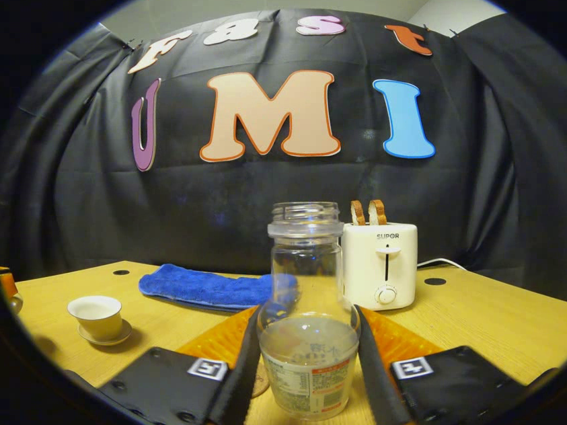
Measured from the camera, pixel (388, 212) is 558 millimetres away.
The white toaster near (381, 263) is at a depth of 331 millimetres.
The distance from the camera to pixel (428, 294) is 372 millimetres.
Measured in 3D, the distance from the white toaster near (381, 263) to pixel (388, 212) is 280 millimetres.
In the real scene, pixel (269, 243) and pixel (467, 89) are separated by 1017 millimetres, point to point.
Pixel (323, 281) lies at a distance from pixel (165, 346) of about 299 millimetres.
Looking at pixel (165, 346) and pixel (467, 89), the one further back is pixel (467, 89).
